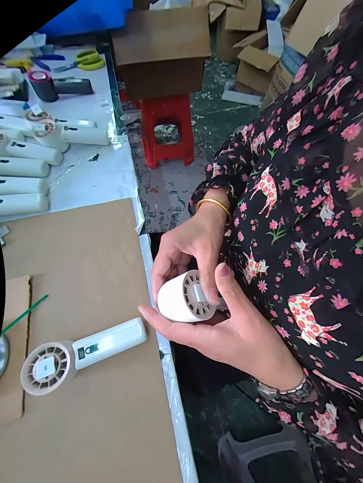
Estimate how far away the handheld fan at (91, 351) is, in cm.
26.2
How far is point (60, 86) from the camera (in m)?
0.497
